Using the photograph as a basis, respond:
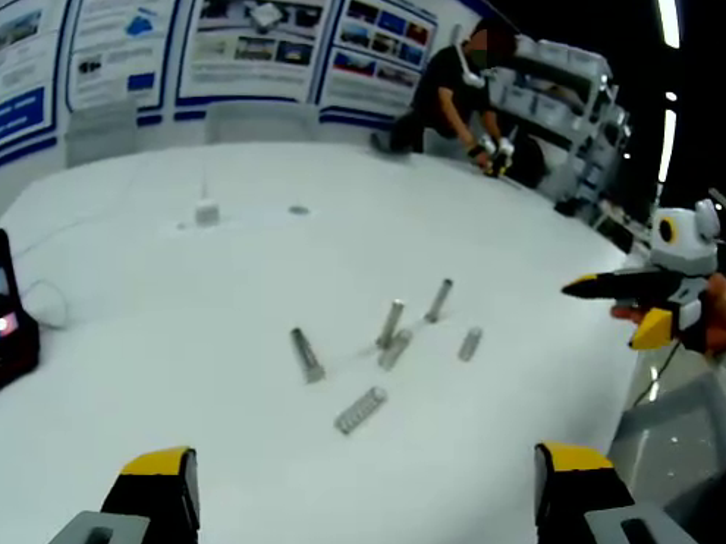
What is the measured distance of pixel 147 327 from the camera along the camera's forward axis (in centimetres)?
25.5

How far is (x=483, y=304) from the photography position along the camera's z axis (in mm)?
429

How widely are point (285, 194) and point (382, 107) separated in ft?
7.328

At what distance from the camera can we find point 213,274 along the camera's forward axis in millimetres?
347

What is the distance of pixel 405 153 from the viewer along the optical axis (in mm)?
1128

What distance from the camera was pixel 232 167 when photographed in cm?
69.4

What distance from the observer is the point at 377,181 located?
32.36 inches

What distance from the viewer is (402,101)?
8.133 ft

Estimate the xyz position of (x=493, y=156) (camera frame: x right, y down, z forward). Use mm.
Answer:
(666, -613, 1435)

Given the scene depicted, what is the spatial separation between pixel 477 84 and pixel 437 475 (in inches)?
64.14

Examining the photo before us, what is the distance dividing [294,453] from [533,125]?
2910mm

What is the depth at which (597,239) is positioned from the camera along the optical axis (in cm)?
120.2

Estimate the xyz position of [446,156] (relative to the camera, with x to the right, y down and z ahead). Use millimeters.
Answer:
(455, -645, 1593)

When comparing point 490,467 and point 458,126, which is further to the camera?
point 458,126

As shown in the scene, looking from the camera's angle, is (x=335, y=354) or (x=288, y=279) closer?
(x=335, y=354)

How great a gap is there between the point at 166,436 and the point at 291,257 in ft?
0.923

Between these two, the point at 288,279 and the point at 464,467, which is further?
the point at 288,279

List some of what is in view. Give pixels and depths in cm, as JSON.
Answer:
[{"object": "table", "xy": [386, 204], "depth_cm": 67.6}, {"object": "pins", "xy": [390, 323], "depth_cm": 29.7}]
